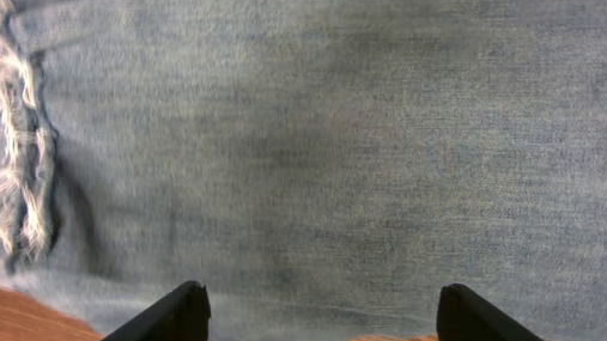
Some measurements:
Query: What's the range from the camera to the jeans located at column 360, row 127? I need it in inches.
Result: 7.3in.
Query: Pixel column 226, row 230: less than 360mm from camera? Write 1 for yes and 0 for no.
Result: 1
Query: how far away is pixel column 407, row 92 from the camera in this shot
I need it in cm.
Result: 17.9cm.
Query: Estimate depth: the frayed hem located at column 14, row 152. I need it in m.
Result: 0.207m.
